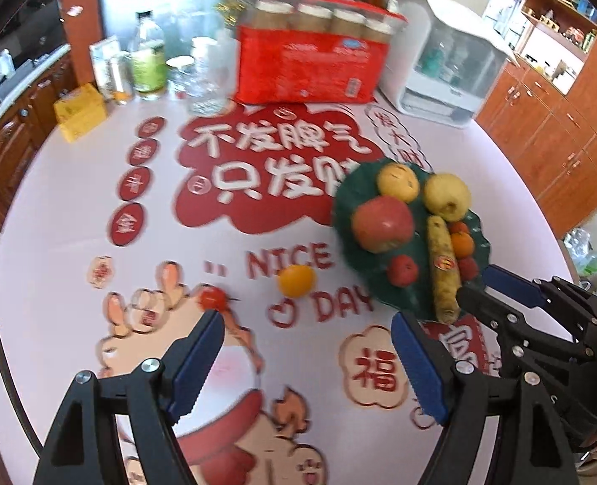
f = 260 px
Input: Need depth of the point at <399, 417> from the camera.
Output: Approximately 20.4 cm
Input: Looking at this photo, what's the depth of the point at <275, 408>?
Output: Approximately 19.9 cm
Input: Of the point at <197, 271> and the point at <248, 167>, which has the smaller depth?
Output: The point at <197, 271>
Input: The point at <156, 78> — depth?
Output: Approximately 37.2 cm
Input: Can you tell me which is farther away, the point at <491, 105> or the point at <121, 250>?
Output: The point at <491, 105>
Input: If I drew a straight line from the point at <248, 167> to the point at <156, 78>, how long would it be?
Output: Approximately 30.5 cm
